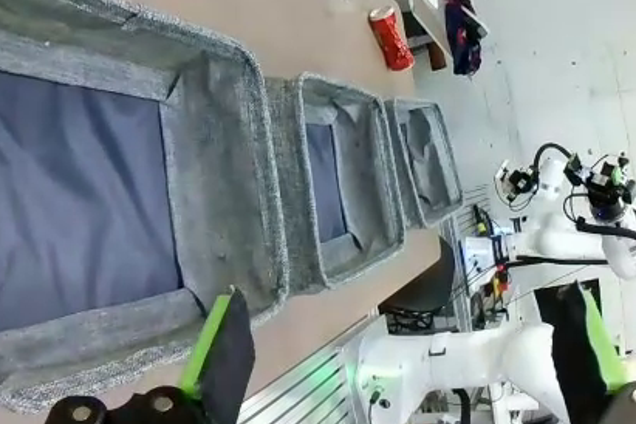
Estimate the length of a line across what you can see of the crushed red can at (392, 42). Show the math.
Real size ≈ 13.1 cm
Edges: (379, 7), (402, 68)
Size in pixels = √((402 - 379)² + (68 - 7)²) = 65 px
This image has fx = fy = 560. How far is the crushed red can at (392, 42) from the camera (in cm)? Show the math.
Depth = focal length × real size / size in pixels = 560 × 13.1 / 65 = 112.9 cm
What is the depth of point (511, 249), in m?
2.220
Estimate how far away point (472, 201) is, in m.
2.615
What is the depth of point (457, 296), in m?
2.052
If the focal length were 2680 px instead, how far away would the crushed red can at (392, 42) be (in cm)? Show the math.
Depth = focal length × real size / size in pixels = 2680 × 13.1 / 65 = 540.1 cm
